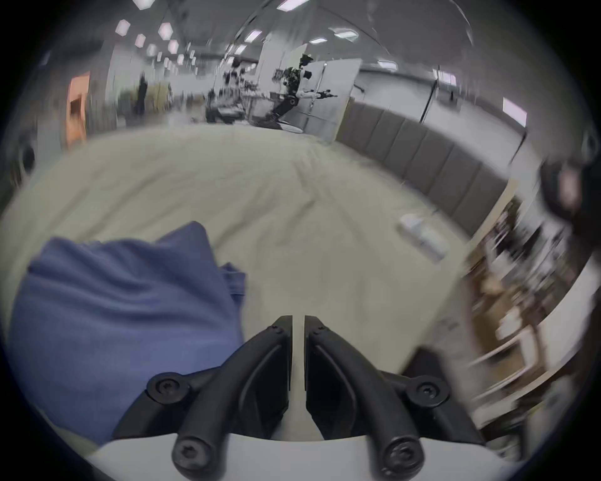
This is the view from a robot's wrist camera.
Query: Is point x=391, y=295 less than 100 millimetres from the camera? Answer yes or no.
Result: No.
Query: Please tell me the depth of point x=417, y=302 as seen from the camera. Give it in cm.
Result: 22.0 centimetres.
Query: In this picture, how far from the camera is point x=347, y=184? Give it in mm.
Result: 439 millimetres.
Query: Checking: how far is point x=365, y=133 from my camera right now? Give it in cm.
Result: 91.3 centimetres.
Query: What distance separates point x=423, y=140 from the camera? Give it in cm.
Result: 65.9 centimetres.
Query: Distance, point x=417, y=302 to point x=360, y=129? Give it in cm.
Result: 108.2 centimetres.
